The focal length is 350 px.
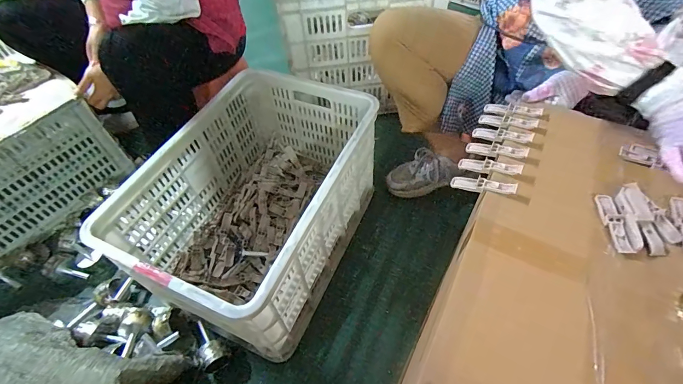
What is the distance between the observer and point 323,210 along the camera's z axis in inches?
26.55

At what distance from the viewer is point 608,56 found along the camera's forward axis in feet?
1.781

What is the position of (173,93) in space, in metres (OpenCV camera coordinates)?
(-0.466, -0.272, 0.980)

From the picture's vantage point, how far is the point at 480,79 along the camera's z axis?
0.830 metres

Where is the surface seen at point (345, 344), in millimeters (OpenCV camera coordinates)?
(8, 334, 777)

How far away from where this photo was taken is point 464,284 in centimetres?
46.5

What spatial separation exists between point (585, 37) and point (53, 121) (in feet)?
3.850

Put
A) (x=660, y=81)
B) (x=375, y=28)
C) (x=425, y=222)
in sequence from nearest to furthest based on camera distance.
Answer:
1. (x=660, y=81)
2. (x=375, y=28)
3. (x=425, y=222)

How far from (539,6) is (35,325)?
3.770 feet

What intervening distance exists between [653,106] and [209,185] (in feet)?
2.883

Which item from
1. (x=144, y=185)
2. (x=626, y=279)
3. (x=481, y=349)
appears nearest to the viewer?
(x=481, y=349)

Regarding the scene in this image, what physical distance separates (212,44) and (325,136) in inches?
14.56

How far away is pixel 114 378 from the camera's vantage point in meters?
0.611

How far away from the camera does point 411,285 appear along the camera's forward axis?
831 mm

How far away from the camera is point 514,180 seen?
0.569 m

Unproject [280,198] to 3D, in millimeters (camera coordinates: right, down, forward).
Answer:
(-165, 17, 955)

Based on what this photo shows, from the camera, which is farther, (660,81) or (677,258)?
(660,81)

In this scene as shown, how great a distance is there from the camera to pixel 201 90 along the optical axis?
1.017 m

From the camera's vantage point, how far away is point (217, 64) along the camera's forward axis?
1007 millimetres

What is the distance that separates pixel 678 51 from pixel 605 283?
47.4cm

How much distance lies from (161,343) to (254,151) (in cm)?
53.0

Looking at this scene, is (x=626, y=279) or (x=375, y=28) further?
(x=375, y=28)

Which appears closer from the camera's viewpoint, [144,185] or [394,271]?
[144,185]
